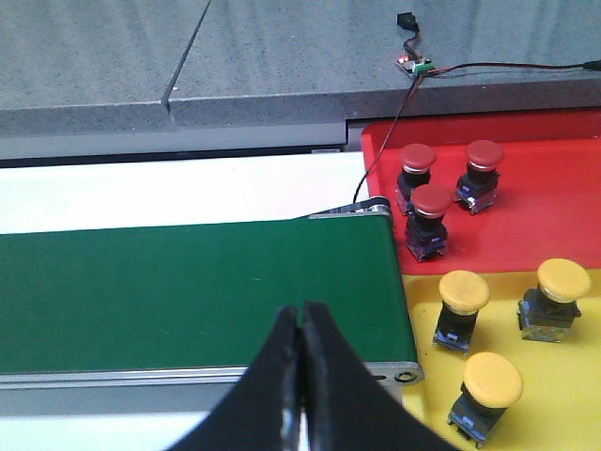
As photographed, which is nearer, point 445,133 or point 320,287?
point 320,287

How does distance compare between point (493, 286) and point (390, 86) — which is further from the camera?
point (390, 86)

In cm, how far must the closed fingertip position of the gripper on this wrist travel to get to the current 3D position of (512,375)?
25.0

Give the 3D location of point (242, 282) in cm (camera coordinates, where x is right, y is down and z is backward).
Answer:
(-4.6, 5.7, -39.2)

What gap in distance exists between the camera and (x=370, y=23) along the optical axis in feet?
2.259

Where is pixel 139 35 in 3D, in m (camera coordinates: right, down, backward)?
(-0.243, -0.276, -0.717)

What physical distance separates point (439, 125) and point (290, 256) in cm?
30.1

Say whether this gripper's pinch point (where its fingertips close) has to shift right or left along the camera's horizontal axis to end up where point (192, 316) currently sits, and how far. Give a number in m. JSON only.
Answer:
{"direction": "left", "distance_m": 0.087}

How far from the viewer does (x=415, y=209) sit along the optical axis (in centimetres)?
44.3

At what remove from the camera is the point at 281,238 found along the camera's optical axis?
425 millimetres

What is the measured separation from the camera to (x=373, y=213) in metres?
0.437

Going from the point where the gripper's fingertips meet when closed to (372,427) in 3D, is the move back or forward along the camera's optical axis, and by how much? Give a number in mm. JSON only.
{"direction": "back", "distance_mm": 52}

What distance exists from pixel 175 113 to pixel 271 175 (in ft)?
0.470

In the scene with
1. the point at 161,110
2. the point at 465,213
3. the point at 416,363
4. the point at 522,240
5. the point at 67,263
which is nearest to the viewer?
the point at 416,363

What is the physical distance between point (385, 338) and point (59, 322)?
0.260 meters

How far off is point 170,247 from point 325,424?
1.240 feet

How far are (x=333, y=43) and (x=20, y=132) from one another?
17.08 inches

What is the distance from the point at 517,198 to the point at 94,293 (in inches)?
17.87

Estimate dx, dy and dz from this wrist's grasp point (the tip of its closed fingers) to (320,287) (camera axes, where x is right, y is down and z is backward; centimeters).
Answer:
(1.6, 2.8, -26.7)

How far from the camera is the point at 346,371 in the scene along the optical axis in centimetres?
8.1

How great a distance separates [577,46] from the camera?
1.933ft

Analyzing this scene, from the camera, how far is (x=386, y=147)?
0.614 metres

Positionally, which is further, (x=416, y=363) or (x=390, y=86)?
(x=390, y=86)

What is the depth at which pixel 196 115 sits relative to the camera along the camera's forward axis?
0.582m

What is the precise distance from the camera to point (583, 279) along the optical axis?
36.0cm

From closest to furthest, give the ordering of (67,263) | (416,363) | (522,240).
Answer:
(416,363), (67,263), (522,240)

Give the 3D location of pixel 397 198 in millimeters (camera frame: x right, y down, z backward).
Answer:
(116, -19, -538)
